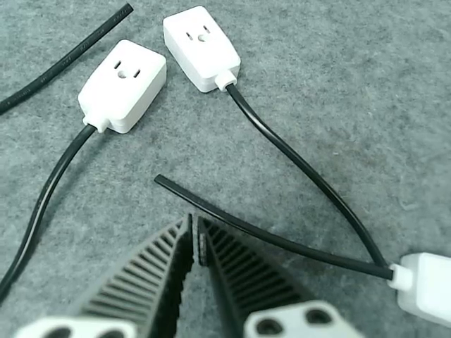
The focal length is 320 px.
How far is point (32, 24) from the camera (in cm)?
19.9
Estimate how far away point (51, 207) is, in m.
0.158
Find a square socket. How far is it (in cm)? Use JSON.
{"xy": [201, 46], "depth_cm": 18.3}
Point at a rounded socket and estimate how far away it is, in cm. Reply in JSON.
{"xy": [123, 84], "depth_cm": 16.6}
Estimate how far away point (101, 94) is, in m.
0.162
